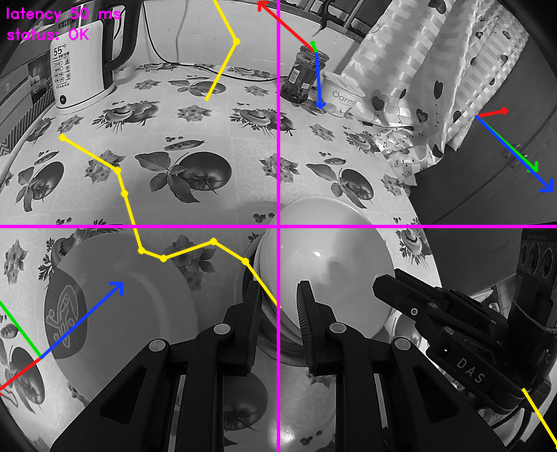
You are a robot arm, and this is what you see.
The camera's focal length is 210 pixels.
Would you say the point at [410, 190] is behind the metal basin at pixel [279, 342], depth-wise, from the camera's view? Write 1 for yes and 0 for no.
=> 1
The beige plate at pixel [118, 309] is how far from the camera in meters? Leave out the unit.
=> 0.133
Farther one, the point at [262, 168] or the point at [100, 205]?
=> point at [262, 168]
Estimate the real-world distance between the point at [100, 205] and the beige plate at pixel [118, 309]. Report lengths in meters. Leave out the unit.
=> 0.125
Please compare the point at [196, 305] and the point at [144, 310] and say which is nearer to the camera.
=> point at [144, 310]
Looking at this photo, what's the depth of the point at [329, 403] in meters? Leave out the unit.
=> 0.167
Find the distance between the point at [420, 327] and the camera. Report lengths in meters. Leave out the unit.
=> 0.103
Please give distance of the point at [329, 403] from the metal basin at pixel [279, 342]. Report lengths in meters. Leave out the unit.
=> 0.108
